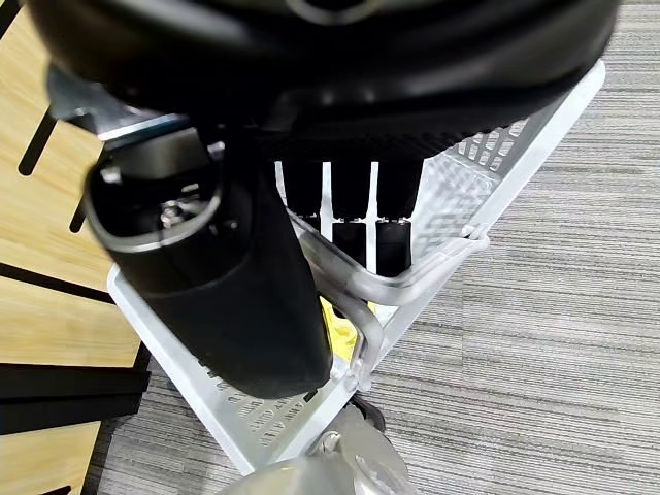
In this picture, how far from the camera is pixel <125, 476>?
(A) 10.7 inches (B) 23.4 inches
(B) 23.4 inches
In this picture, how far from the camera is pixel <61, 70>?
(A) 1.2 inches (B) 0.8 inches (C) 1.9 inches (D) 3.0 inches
(C) 1.9 inches
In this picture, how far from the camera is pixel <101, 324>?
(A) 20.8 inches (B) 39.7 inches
(A) 20.8 inches
